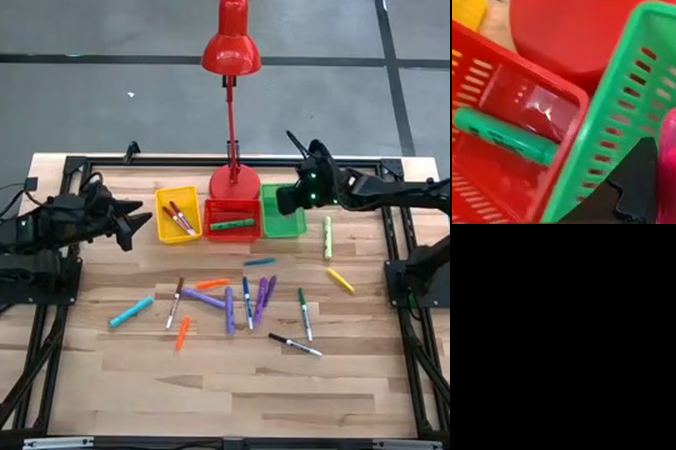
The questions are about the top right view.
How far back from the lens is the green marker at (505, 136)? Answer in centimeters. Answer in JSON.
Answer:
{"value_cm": 24.2}
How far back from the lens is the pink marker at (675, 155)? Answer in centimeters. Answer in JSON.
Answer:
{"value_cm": 8.7}
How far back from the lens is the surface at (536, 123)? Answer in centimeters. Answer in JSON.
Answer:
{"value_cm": 24.9}
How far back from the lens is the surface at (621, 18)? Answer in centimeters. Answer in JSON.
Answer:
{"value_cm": 19.2}
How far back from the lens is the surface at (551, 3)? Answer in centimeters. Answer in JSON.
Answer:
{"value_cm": 23.2}
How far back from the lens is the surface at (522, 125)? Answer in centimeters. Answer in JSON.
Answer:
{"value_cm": 25.7}
